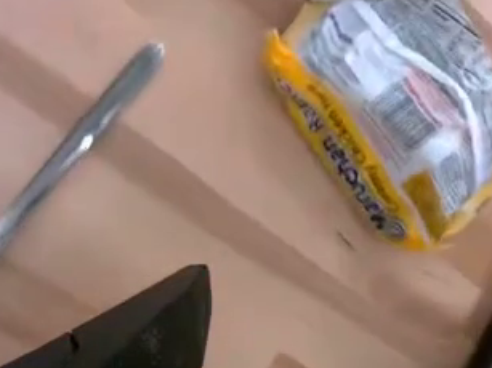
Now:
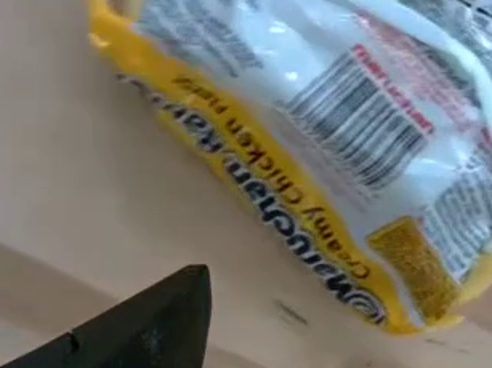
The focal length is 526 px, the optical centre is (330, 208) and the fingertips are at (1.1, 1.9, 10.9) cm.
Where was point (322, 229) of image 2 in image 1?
[374, 179]
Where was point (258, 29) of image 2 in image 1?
[358, 64]
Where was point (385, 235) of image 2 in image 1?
[411, 180]
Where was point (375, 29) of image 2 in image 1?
[414, 71]
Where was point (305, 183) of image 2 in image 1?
[368, 150]
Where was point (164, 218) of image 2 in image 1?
[278, 169]
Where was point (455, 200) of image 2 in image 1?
[450, 164]
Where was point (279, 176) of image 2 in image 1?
[353, 146]
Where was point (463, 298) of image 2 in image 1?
[451, 230]
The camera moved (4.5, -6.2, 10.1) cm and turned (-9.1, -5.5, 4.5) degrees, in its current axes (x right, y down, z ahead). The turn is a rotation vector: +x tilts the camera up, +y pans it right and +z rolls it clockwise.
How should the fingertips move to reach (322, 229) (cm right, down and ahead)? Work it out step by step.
Match in image 1: (374, 179)
Lens distortion: small
Without the rotation = (374, 179) rotated by (9.1, 5.5, -4.5) degrees = (421, 87)
Disparity in y = 87 − 229 = -142 px
Pixels from centre = 87 − 208 = -121 px
Depth = (focal length × move down − pixels from centre × move ahead) ÷ disparity = (526 × (-6.2) − (-121) × 10.1) ÷ (-142) = (-3261.2 − (-1222.1)) ÷ (-142) = -2039.1 ÷ (-142) = 14.4 cm
Right of the camera = (x − centre x) × depth ÷ focal length = (322 − 330) × 14.4 ÷ 526 = -0.2 cm
Down from the camera = (y − centre y) × depth ÷ focal length = (229 − 208) × 14.4 ÷ 526 = 0.6 cm
Offset = (right, down, depth) − fingertips = (-0.2, 0.6, 14.4) − (1.1, 1.9, 10.9) = (-1.3, -1.3, 3.5) cm
Would closing now pinch that exact spot? no
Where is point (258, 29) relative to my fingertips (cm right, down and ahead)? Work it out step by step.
Match in image 1: (358, 64)
Lens distortion: small
Without the rotation = (358, 64) rotated by (9.1, 5.5, -4.5) degrees = (397, -36)
Disparity in x = 397 − 258 = 139 px
Pixels from centre = 397 − 330 = 67 px
Depth = (focal length × move right − pixels from centre × move ahead) ÷ disparity = (526 × 4.5 − 67 × 10.1) ÷ 139 = (2367 − 676.7) ÷ 139 = 1690.3 ÷ 139 = 12.2 cm
Right of the camera = (x − centre x) × depth ÷ focal length = (258 − 330) × 12.2 ÷ 526 = -1.7 cm
Down from the camera = (y − centre y) × depth ÷ focal length = (29 − 208) × 12.2 ÷ 526 = -4.2 cm
Offset = (right, down, depth) − fingertips = (-1.7, -4.2, 12.2) − (1.1, 1.9, 10.9) = (-2.8, -6.1, 1.3) cm
Would closing now pinch that exact spot? no
